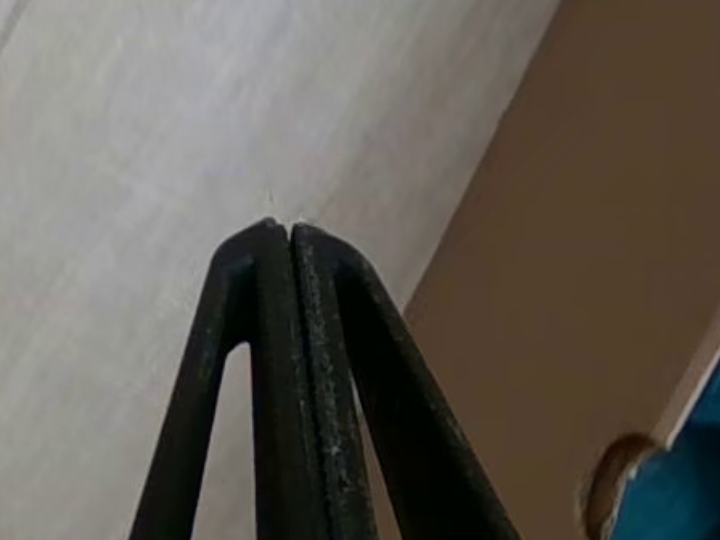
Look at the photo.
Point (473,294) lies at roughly 34.1 cm from the camera.
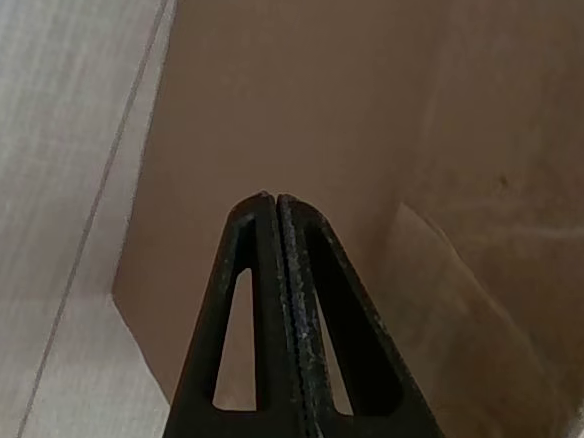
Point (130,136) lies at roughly 23.5 cm from the camera.
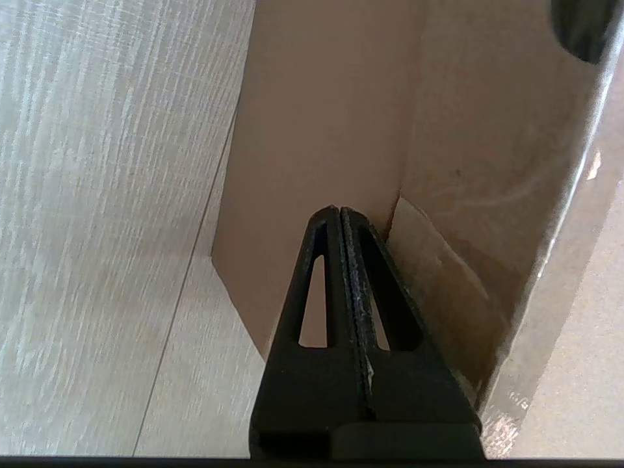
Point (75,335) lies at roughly 25.1 cm from the camera.
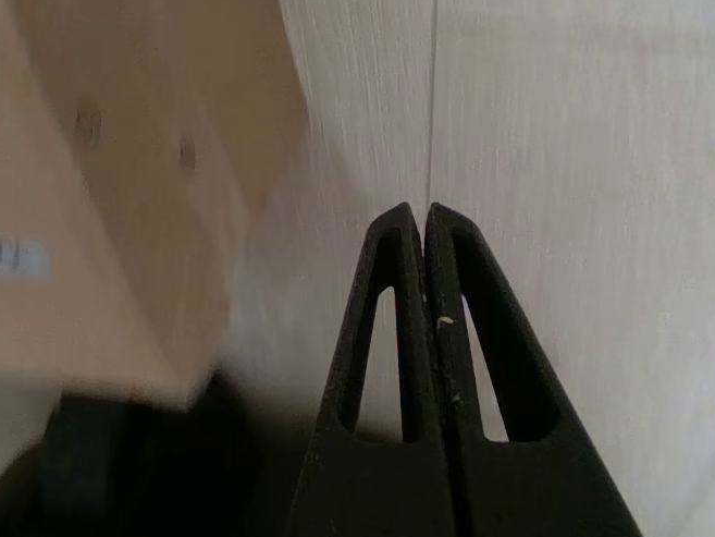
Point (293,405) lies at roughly 48.8 cm from the camera.
